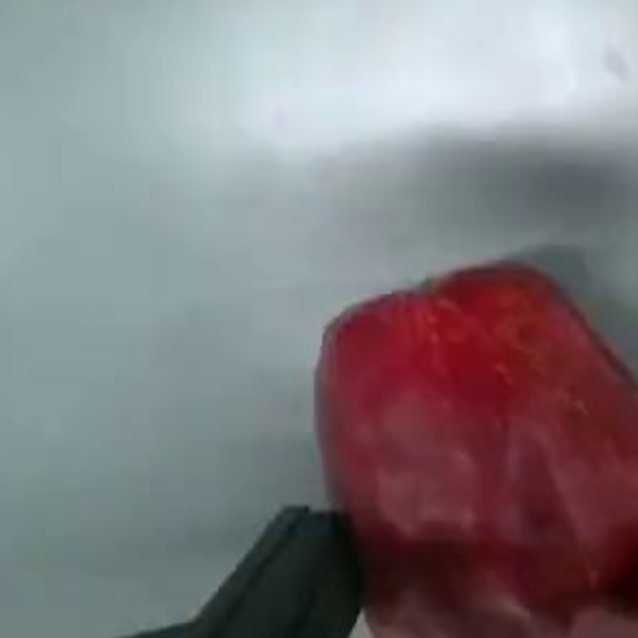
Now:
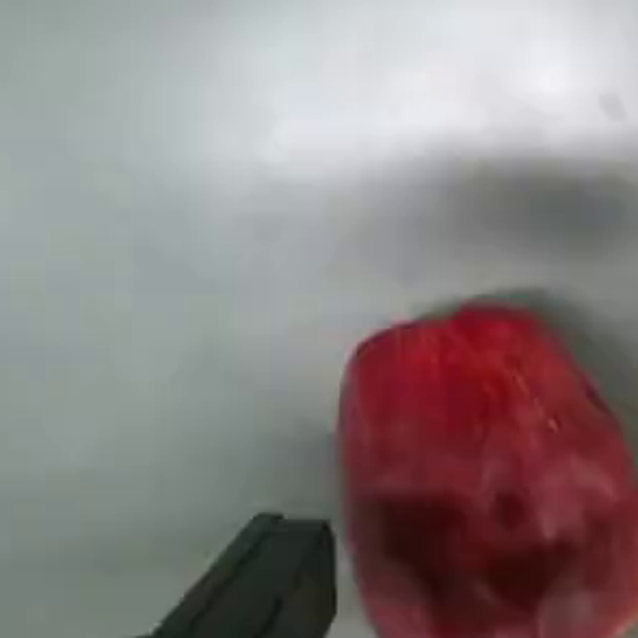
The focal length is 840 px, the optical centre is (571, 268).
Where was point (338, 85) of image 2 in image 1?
[328, 51]
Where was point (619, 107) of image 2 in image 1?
[626, 69]
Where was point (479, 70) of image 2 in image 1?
[477, 35]
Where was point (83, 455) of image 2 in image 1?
[62, 443]
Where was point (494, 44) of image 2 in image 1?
[493, 7]
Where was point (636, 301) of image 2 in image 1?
out of view
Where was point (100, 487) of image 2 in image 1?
[81, 477]
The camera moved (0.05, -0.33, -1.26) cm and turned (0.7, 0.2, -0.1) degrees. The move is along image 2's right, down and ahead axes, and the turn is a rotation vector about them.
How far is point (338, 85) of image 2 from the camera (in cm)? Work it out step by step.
Same point in image 1: (328, 51)
Lens distortion: small
Corrected for the turn = (328, 51) rotated by (-0.7, -0.2, 0.1) degrees = (326, 61)
Shift in y = 61 - 85 = -24 px
Pixels from centre = 61 - 268 = -207 px
Depth = (focal length · move down - pixels from centre · move ahead) / shift = (840 · (-0.33) - (-207) · (-1.26)) / (-24) = (-277.2 - 260.82) / (-24) = -538.02 / (-24) = 22.4 cm
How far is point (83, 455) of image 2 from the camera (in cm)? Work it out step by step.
Same point in image 1: (62, 443)
Lens distortion: small
Corrected for the turn = (62, 443) rotated by (-0.7, -0.2, 0.1) degrees = (56, 453)
Shift in x = 56 - 83 = -27 px
Pixels from centre = 56 - 571 = -515 px
Depth = (focal length · move right - pixels from centre · move ahead) / shift = (840 · 0.05 - (-515) · (-1.26)) / (-27) = (42 - 648.9) / (-27) = -606.9 / (-27) = 22.5 cm
